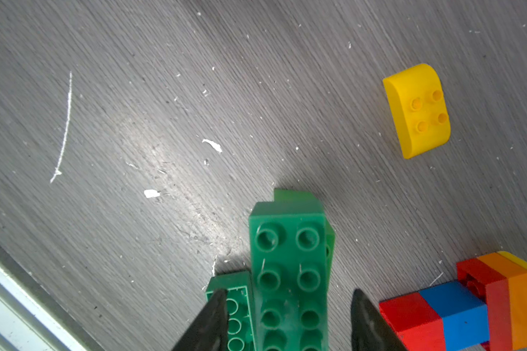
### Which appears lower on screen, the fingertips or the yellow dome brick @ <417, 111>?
the fingertips

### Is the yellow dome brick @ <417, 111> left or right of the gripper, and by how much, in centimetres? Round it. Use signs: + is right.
9

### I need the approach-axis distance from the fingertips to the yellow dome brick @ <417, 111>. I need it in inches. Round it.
4

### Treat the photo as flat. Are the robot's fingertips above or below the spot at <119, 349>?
above

